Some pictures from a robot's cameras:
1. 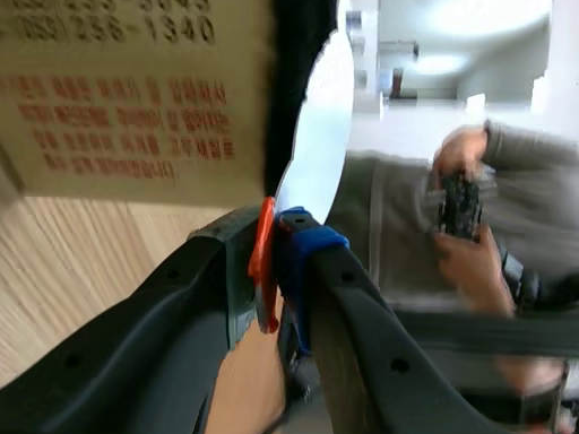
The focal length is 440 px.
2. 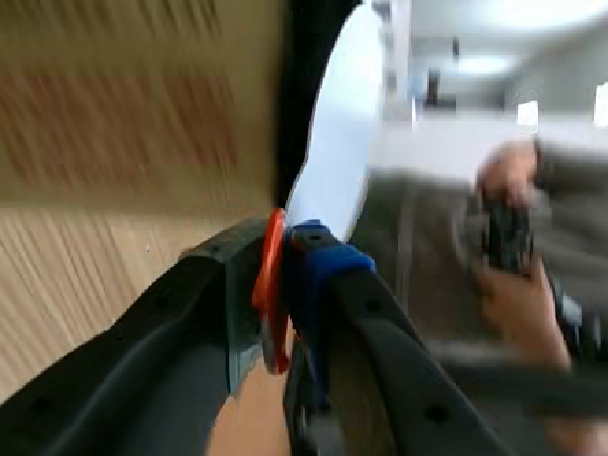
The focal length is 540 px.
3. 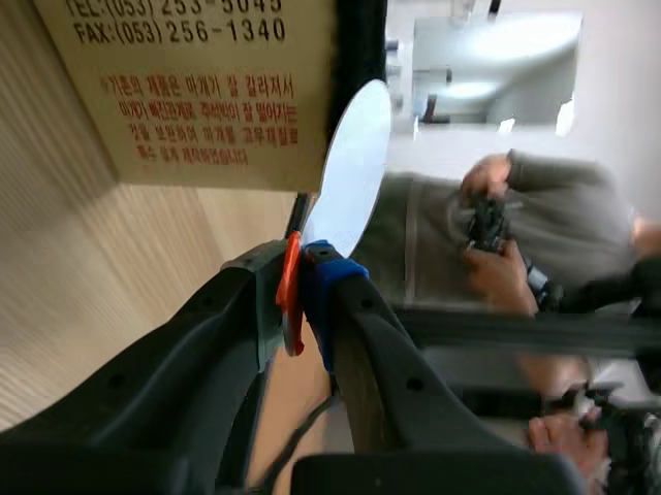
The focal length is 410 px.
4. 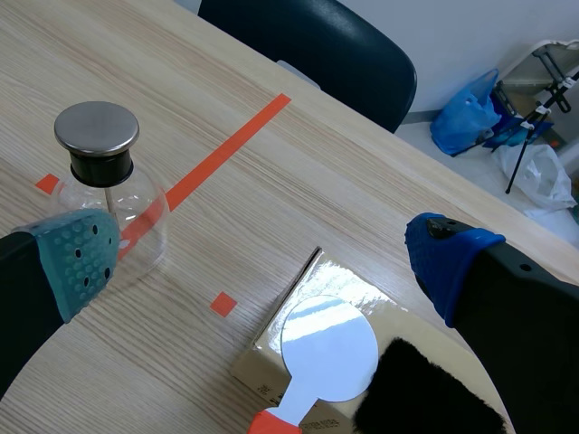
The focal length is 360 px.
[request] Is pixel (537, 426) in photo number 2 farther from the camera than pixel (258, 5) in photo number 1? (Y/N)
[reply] Y
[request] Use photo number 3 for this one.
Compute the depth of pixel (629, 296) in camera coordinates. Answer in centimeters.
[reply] 83.4 cm
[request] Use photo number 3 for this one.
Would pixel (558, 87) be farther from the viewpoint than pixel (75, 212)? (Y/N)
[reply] Y
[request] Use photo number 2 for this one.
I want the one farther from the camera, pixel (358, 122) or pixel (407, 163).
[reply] pixel (407, 163)
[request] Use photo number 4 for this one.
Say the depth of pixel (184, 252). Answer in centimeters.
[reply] 35.8 cm
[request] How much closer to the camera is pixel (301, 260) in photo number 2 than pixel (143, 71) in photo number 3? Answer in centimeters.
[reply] 4.0 cm
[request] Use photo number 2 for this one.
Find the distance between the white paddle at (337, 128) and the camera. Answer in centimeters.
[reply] 14.0 cm
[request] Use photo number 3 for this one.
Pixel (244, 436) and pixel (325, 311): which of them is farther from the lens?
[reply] pixel (244, 436)
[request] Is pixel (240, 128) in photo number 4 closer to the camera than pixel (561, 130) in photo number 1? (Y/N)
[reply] Y
